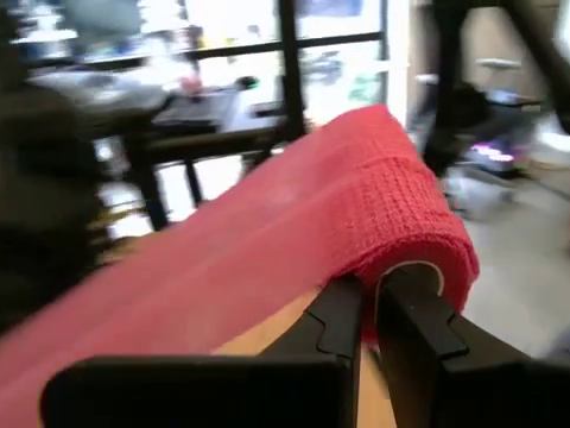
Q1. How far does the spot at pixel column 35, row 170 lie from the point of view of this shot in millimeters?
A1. about 276 mm

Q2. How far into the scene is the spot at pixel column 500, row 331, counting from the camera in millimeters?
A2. about 1390 mm

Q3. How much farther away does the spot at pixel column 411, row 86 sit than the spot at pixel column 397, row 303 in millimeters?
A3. about 3128 mm

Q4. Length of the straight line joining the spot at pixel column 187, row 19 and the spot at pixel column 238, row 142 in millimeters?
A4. about 2482 mm

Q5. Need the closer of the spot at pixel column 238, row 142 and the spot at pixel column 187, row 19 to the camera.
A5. the spot at pixel column 238, row 142

